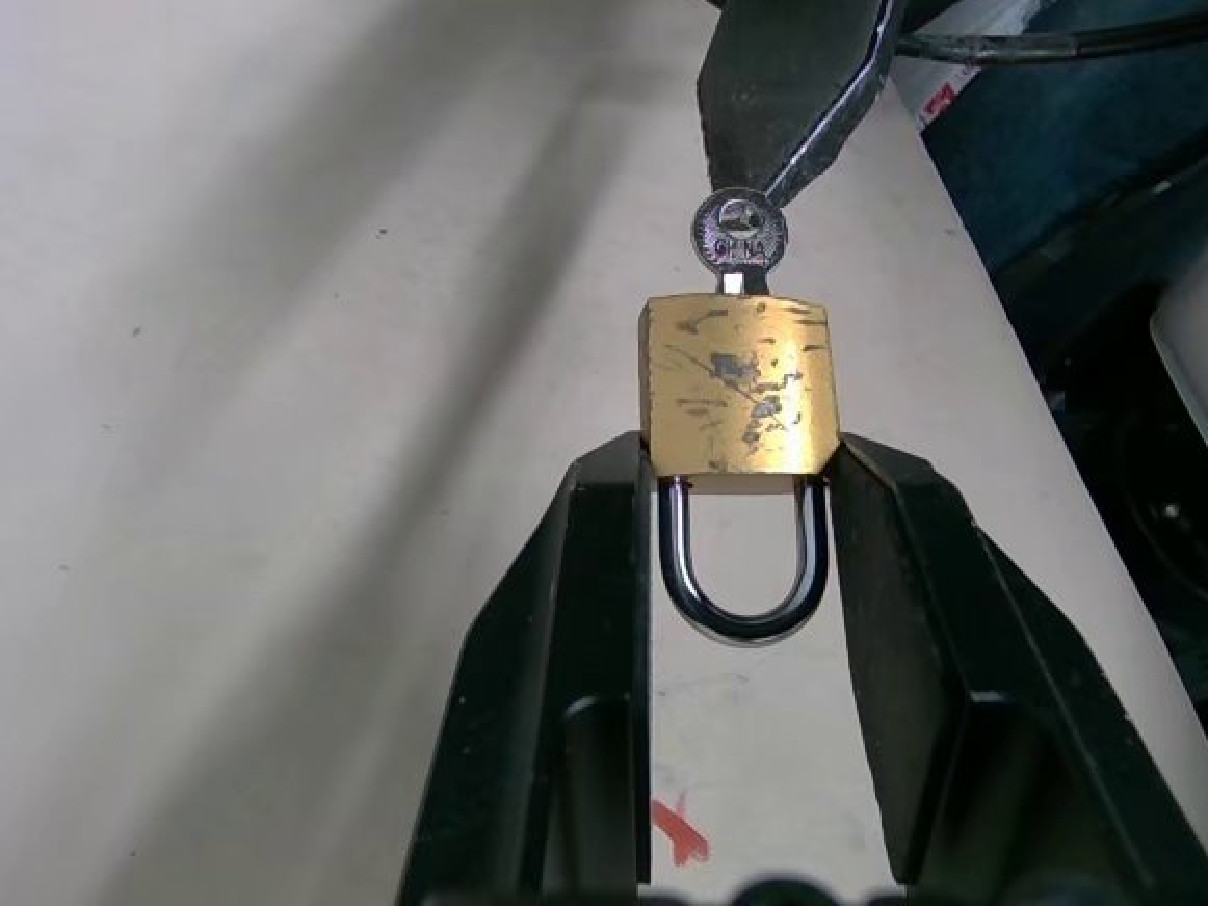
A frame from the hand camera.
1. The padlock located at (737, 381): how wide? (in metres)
It measures about 0.022m.
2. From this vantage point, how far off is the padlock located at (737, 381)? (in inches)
That's 3.6in.
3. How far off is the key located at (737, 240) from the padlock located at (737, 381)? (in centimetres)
About 2.1cm, straight-line.
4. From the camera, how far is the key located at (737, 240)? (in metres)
It's 0.102m away.
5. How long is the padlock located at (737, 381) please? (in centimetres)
That's around 5.4cm.
